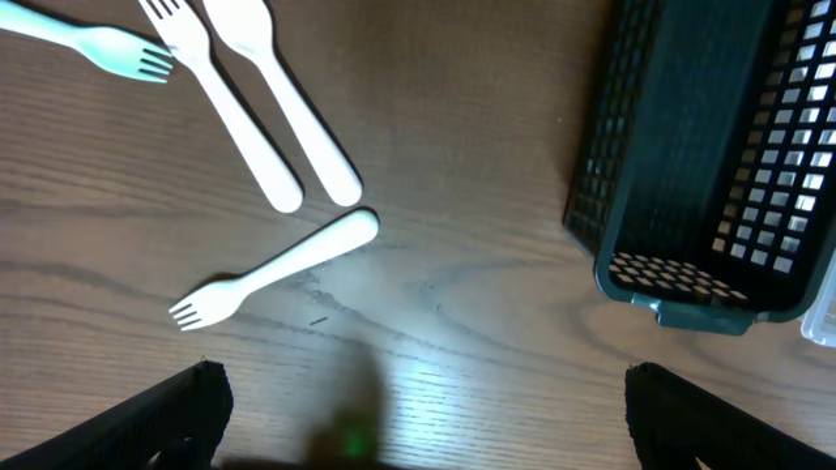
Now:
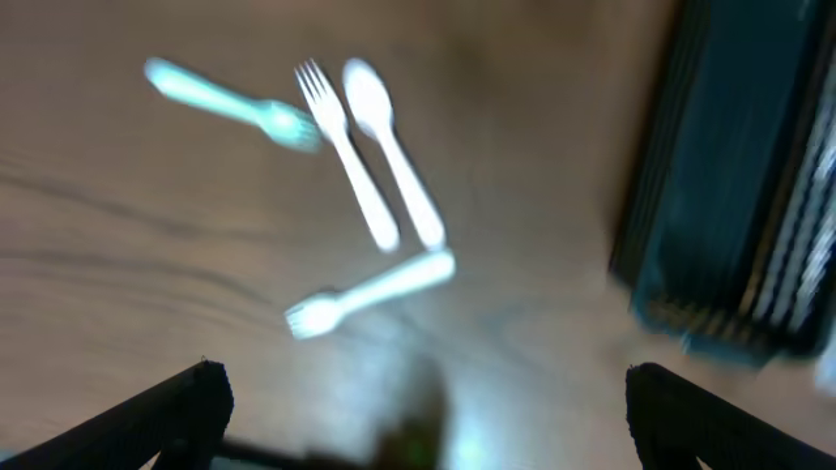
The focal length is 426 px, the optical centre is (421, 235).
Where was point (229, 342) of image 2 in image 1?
[102, 348]
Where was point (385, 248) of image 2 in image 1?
[285, 212]
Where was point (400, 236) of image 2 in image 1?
[304, 197]
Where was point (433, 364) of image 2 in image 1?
[362, 345]
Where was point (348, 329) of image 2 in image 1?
[254, 318]
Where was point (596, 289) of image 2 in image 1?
[549, 242]
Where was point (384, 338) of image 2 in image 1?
[300, 322]
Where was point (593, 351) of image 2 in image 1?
[548, 313]
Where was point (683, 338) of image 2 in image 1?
[655, 307]
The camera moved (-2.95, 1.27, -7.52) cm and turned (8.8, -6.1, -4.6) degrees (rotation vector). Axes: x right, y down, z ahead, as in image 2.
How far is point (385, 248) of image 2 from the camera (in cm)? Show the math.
Match in image 1: (285, 212)
Lens distortion: small
Without the rotation = (285, 212) rotated by (-8.8, 6.1, 4.6) degrees = (333, 269)
Shift in x = 333 - 385 = -52 px
Pixels from centre = 333 - 421 = -88 px
Depth = (focal length · move right - pixels from centre · move ahead) / shift = (426 · (-2.95) - (-88) · (-7.52)) / (-52) = (-1256.7 - 661.76) / (-52) = -1918.46 / (-52) = 36.9 cm
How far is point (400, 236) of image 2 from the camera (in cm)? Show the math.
Match in image 1: (304, 197)
Lens distortion: small
Without the rotation = (304, 197) rotated by (-8.8, 6.1, 4.6) degrees = (353, 255)
Shift in x = 353 - 400 = -47 px
Pixels from centre = 353 - 421 = -68 px
Depth = (focal length · move right - pixels from centre · move ahead) / shift = (426 · (-2.95) - (-68) · (-7.52)) / (-47) = (-1256.7 - 511.36) / (-47) = -1768.06 / (-47) = 37.6 cm
